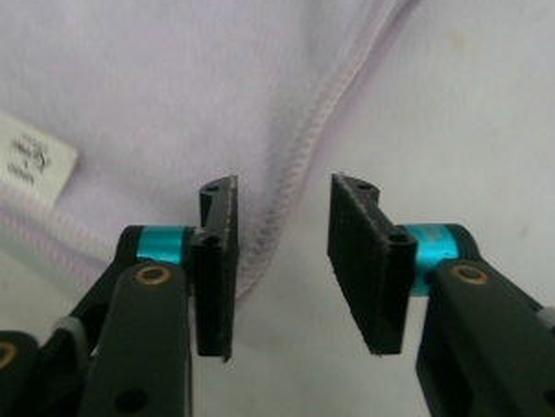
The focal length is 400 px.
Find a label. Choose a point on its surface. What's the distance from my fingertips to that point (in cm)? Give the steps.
Where the fingertips would meet: pixel (274, 218), depth ≈ 11.2 cm
Label: pixel (28, 157), depth ≈ 16.8 cm
Ahead = object depth - fingertip depth = 16.8 - 11.2 = 5.6 cm
Right of the fingertips ≈ -9.9 cm
Down from the fingertips ≈ -2.2 cm
Straight-line distance = √(ahead² + right² + down²) = √(5.6² + (-9.9)² + (-2.2)²) = 11.6 cm
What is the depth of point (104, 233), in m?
0.145
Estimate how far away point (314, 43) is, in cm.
17.4
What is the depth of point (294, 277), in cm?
13.6
